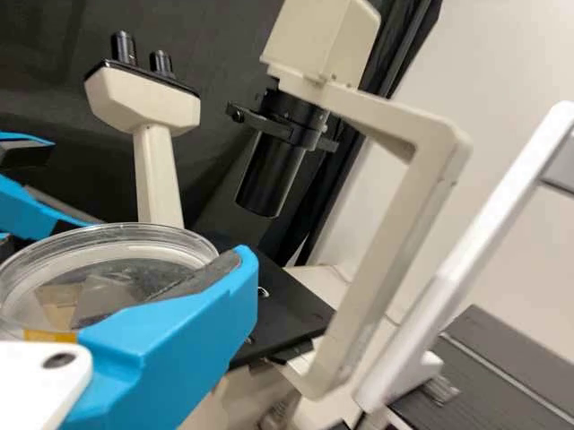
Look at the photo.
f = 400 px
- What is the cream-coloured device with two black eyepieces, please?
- A microscope
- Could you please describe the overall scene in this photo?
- A gripper with blue fingers is in the foreground, with a cream-coloured microscope standing behind it. Dark material hangs behind the microscope, and a pale wall is visible on the right. The view is tilted, and some parts are blurry.
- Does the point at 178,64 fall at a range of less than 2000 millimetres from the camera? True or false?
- true
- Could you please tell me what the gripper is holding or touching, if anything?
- A clear, round petri dish
